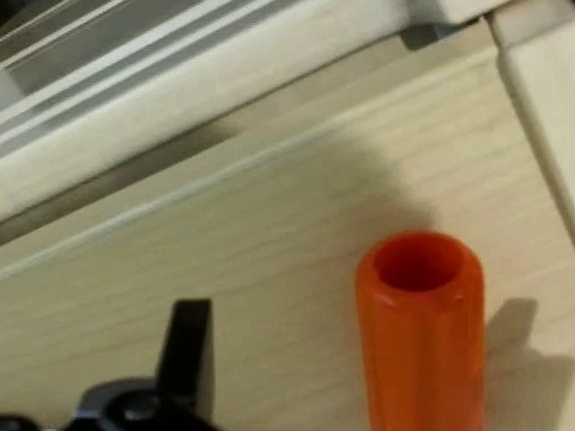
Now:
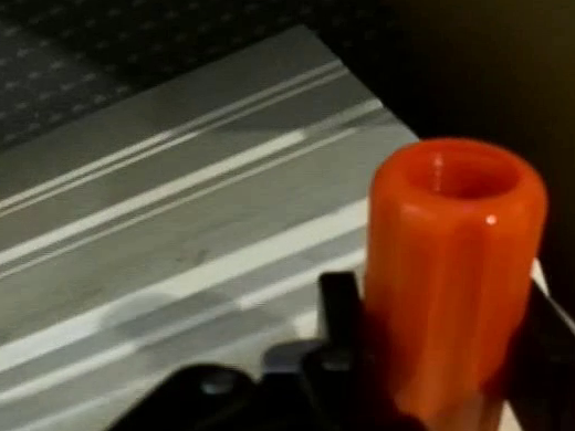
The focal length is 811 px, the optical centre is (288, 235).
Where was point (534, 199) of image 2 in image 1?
moved
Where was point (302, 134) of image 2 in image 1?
out of view
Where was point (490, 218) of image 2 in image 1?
moved
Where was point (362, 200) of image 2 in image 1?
out of view
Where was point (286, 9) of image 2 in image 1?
out of view
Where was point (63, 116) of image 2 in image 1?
out of view
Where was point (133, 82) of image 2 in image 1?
out of view
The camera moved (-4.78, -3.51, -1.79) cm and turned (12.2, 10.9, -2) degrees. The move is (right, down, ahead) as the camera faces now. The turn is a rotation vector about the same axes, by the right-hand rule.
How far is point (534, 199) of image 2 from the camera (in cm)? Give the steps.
Match in image 1: it moved, so can't triangulate
Depth by eye ≈ 13.2 cm
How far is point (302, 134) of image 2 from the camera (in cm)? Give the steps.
Match in image 1: out of view, so can't triangulate
Depth by eye ≈ 42.4 cm
